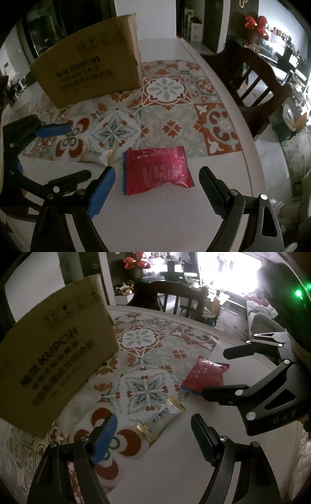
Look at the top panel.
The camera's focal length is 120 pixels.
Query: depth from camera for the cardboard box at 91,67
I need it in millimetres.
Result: 166mm
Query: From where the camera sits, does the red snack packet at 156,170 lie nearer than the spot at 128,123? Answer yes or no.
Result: Yes
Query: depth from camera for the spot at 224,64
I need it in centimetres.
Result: 41.7cm
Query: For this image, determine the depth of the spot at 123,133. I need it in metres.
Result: 0.178m
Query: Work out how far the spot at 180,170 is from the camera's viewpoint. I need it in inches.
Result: 5.1in
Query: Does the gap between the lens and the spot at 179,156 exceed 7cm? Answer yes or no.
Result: Yes
